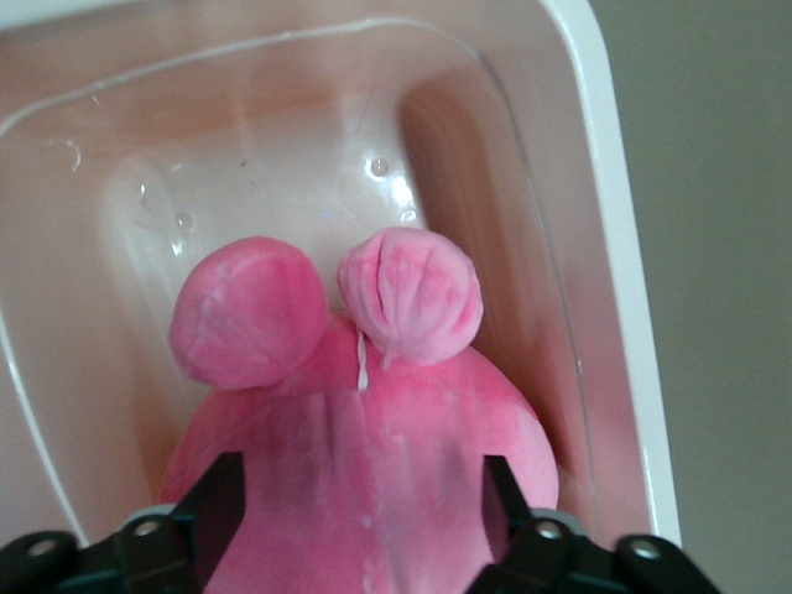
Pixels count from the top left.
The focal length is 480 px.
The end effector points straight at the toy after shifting 0.2cm left and 1.6cm up.
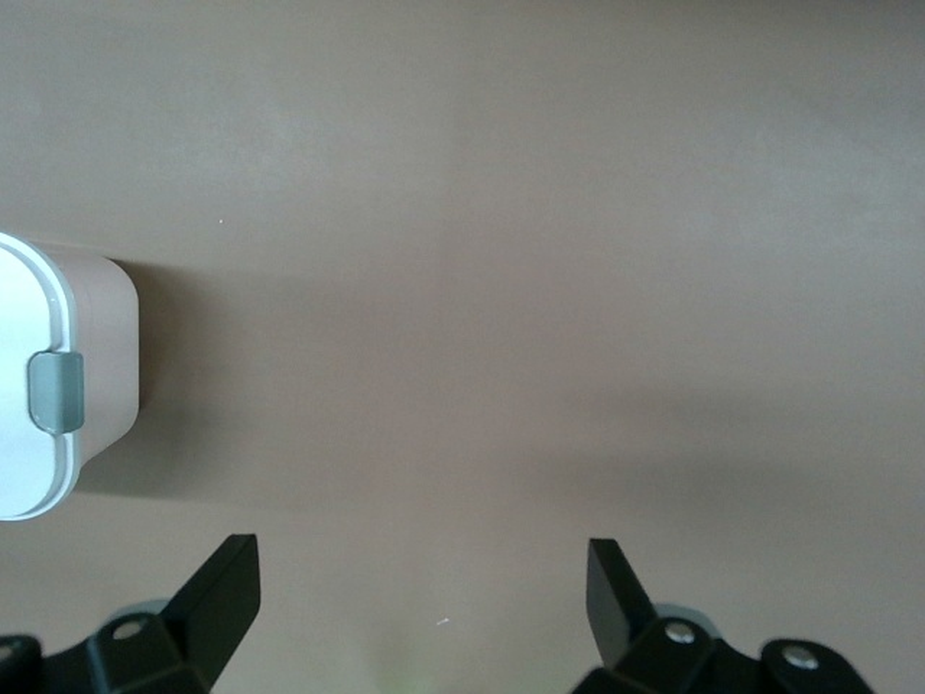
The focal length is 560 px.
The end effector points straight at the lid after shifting 31.0cm left and 2.1cm up.
